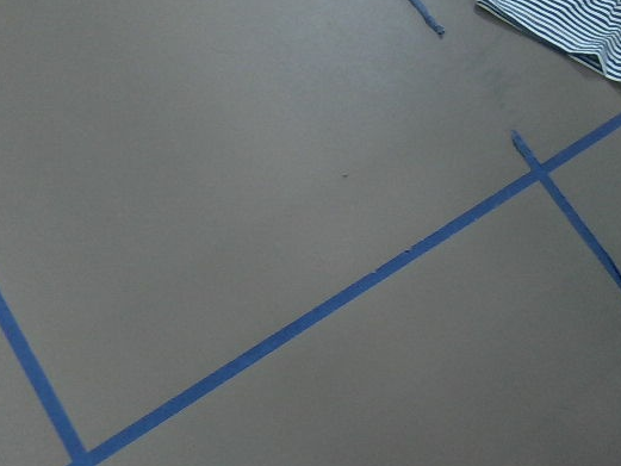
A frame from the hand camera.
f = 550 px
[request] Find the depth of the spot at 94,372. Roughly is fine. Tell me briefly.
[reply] The spot at 94,372 sits about 38 cm away.
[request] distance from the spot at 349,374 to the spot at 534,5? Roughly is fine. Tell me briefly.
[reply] Straight line: 37 cm.
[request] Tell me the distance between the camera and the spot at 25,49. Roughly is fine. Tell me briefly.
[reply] It's 44 cm away.
